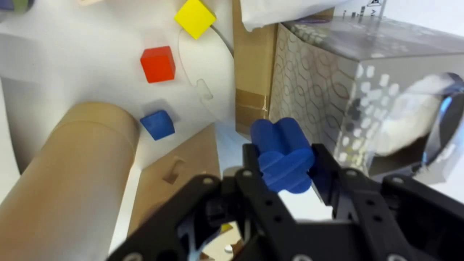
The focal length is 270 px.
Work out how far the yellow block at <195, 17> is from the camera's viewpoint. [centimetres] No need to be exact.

about 26 centimetres

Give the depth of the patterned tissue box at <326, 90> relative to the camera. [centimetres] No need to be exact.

about 18 centimetres

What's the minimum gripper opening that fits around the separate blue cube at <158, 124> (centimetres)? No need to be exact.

about 3 centimetres

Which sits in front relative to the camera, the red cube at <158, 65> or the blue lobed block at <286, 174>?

the blue lobed block

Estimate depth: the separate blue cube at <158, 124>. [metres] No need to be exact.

about 0.33 metres

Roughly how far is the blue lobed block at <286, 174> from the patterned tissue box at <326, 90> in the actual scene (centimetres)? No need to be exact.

about 6 centimetres

